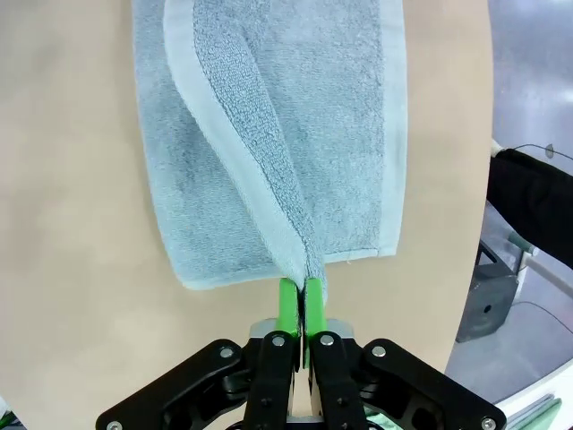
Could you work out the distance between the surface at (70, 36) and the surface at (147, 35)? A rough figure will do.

~0.06m.

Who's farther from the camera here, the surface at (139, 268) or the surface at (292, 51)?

The surface at (139, 268).

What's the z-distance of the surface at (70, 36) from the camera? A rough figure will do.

~0.16m.

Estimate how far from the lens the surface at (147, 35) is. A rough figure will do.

~0.18m.

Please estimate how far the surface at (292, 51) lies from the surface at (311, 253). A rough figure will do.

~0.14m.

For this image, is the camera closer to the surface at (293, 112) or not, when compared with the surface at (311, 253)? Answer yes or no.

No.

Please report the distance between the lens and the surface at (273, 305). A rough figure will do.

~0.26m.

